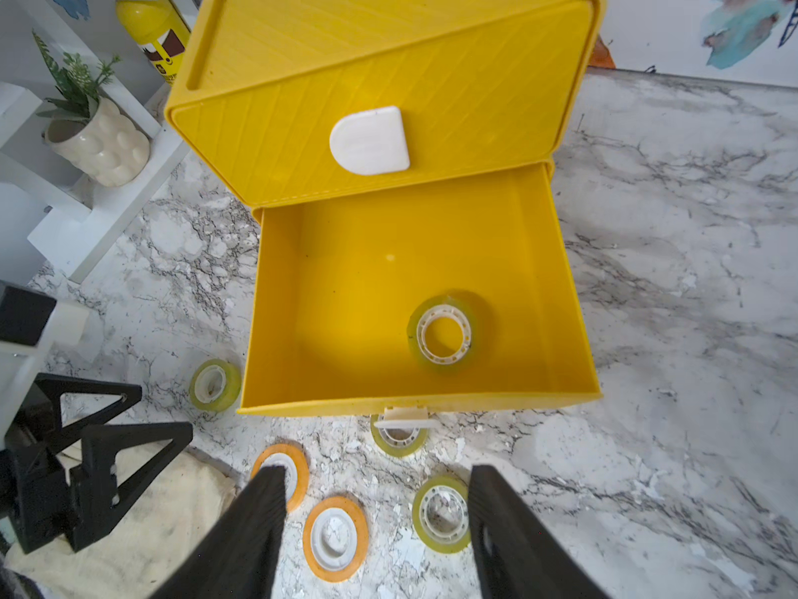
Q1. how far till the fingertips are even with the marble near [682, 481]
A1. 3.7 in

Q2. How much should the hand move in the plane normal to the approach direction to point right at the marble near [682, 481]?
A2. Right 8.6 in and down 4.8 in

